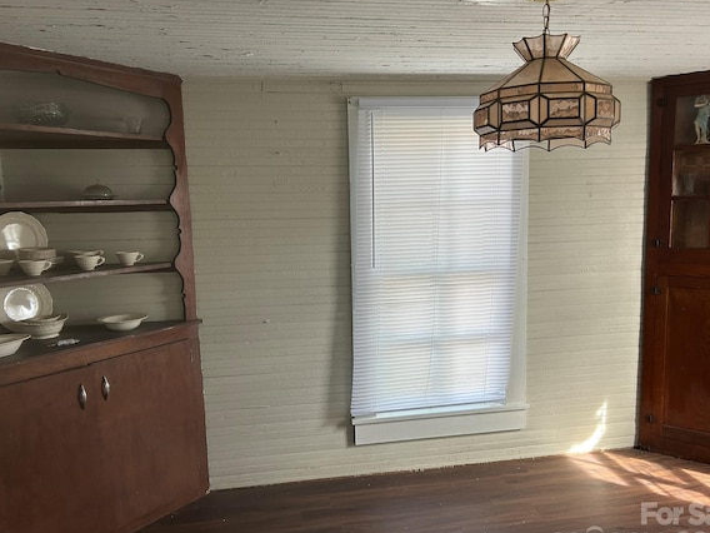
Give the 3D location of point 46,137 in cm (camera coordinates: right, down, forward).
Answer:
(-132, -56, 253)

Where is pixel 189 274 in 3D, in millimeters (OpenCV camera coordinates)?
(-848, 42, 2992)

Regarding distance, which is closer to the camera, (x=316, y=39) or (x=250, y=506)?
(x=316, y=39)

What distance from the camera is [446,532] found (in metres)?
2.69

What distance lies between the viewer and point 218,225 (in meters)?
3.03

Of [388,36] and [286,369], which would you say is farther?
[286,369]

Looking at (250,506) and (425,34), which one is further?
(250,506)

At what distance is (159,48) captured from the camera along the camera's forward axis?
94.1 inches

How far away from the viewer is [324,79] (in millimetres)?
3020

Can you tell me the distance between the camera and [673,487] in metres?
2.99

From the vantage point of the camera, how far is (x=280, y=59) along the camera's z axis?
2624mm

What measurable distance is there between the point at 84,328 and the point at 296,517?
1411mm

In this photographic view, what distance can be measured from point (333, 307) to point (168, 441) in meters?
1.07

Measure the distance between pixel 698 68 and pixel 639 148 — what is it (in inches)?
19.4

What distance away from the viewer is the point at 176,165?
292 centimetres

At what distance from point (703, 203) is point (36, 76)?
348 centimetres

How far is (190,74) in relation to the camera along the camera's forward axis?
2.87 metres

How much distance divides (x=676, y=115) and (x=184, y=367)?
3.01 m

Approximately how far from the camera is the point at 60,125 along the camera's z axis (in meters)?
2.62

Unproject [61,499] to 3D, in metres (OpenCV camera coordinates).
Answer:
(-1.24, 0.99, 2.47)

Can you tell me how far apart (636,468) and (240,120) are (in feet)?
9.51
